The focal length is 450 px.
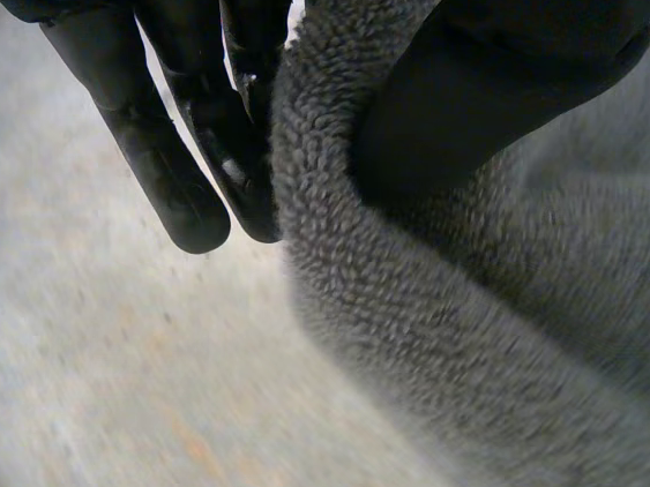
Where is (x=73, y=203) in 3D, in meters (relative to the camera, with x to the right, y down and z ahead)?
(-0.382, -0.060, 0.682)

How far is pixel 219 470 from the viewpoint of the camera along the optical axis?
506mm

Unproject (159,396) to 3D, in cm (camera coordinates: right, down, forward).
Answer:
(-20.6, 19.2, 56.1)

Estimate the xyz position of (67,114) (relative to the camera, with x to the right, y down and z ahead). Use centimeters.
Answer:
(-41.8, -20.9, 72.9)

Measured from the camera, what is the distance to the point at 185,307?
1.947 ft

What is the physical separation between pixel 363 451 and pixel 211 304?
25.9cm

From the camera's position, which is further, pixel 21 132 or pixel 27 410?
pixel 21 132

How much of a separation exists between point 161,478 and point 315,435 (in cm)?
19.5

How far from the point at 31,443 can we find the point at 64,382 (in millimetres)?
86

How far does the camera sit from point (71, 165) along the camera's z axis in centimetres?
70.2

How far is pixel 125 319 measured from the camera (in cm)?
60.8

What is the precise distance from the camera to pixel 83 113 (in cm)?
72.2

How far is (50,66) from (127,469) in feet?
2.158

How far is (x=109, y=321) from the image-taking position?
24.12 inches

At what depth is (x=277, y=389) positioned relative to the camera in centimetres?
52.8

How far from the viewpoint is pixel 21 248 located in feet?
2.232

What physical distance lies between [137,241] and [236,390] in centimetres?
26.0

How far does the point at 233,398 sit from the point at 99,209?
0.353 metres

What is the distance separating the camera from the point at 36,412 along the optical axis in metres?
0.598

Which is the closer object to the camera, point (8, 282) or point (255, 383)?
point (255, 383)
